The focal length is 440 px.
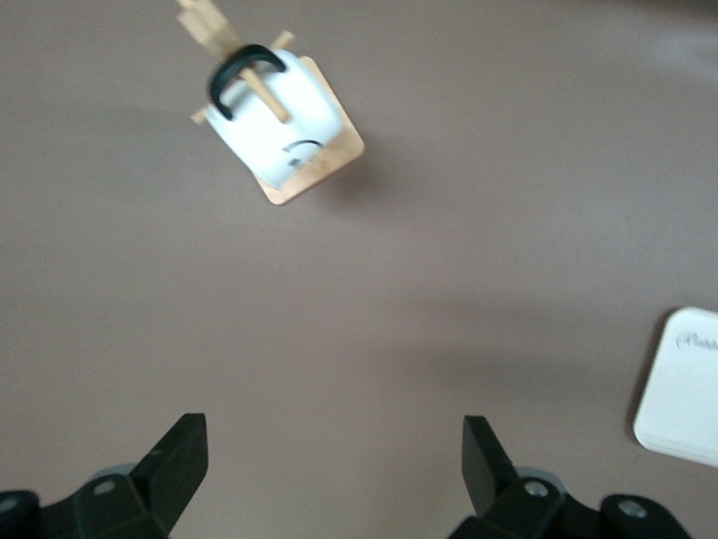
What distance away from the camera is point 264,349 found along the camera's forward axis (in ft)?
2.198

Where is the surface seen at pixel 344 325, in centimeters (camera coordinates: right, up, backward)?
(-2.7, -7.7, -66.2)

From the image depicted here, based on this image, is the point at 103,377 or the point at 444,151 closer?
the point at 444,151

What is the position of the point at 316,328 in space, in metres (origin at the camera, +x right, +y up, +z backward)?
(-0.070, -0.083, -0.664)

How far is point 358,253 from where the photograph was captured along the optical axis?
2.142ft

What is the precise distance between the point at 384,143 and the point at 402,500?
0.551 metres

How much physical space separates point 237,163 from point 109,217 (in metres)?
0.216

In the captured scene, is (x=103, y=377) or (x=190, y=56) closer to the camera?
(x=190, y=56)

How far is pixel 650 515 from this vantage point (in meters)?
0.094

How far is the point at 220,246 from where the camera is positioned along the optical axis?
25.96 inches

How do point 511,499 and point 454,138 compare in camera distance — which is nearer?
point 511,499

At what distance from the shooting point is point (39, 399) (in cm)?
68.8

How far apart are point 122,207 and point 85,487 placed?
0.648 m

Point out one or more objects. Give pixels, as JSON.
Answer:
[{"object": "cup", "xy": [276, 122]}]

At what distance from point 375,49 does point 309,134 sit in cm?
33.8

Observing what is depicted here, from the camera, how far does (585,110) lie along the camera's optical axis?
2.049 feet

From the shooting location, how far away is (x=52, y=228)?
0.665 metres

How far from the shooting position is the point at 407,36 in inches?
24.57
